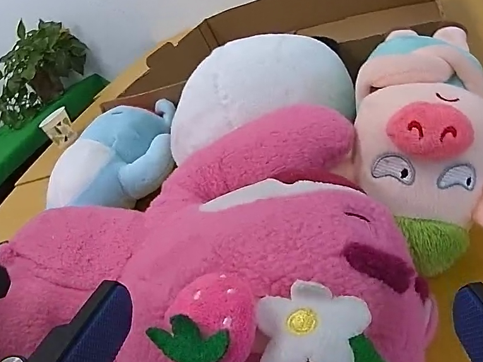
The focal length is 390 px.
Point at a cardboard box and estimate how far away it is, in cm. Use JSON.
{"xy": [355, 10], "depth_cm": 61.5}
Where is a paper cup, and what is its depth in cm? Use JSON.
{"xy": [57, 127], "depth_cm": 68.5}
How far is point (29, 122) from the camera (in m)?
1.228
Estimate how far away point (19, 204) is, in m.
0.591
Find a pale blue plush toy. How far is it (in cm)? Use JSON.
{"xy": [120, 158], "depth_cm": 33.8}
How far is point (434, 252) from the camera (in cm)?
18.5
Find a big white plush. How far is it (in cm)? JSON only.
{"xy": [257, 75], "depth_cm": 26.3}
